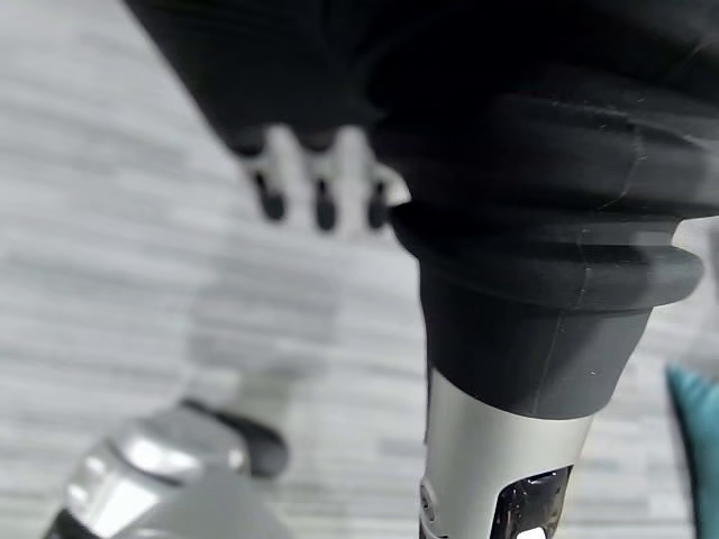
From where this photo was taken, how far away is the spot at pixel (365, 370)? 63.3cm
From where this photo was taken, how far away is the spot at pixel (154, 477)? 25.8cm
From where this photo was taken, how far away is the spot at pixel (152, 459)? 26.4cm
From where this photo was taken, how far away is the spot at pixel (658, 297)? 10.1cm
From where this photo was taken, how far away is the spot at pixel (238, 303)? 60.8cm
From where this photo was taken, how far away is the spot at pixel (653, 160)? 11.0cm
